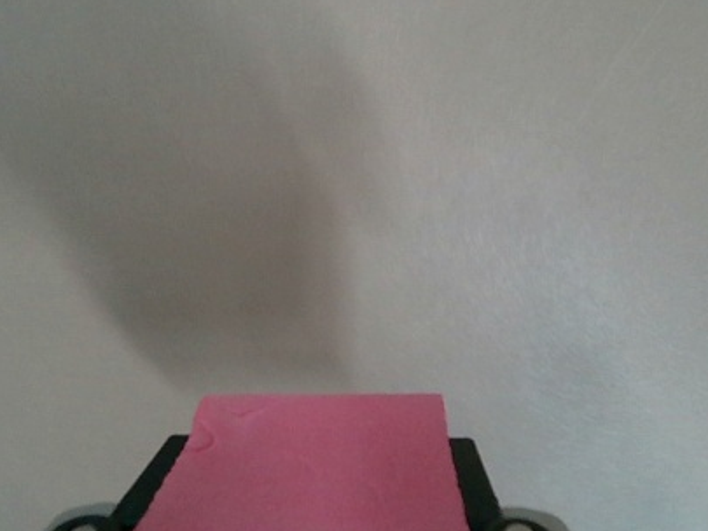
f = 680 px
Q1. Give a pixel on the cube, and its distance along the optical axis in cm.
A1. [303, 500], 12.6 centimetres

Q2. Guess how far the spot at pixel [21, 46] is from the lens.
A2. about 20.0 centimetres

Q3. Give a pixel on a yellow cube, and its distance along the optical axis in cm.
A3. not in frame

